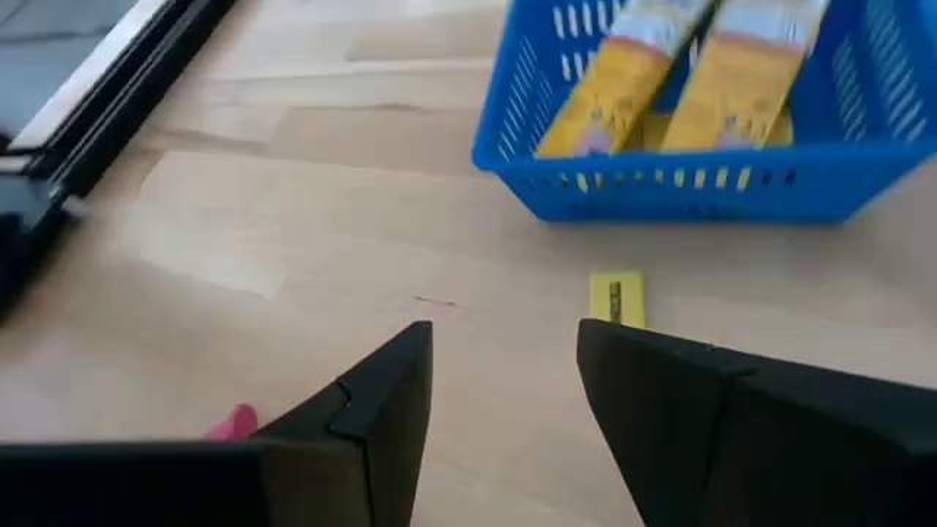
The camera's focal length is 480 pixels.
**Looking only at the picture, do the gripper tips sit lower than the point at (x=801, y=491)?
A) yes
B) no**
B

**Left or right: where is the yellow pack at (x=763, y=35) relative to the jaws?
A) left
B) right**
B

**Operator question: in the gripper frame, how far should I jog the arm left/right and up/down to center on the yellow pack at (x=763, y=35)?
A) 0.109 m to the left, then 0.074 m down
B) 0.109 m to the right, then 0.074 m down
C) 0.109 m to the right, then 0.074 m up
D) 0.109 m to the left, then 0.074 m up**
C

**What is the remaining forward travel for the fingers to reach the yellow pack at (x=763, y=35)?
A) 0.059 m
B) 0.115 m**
B

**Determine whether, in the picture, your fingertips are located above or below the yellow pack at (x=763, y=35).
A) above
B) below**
B

